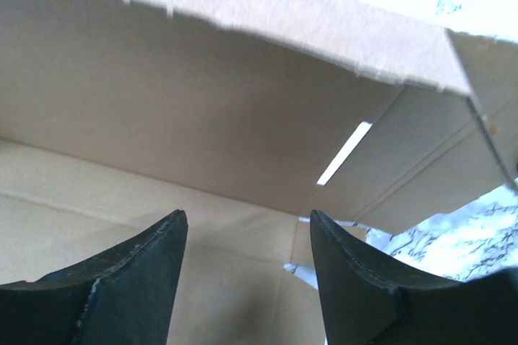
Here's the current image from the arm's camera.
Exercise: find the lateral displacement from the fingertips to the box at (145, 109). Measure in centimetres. 4.1 cm to the left
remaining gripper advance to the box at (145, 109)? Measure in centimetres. 2.3 cm
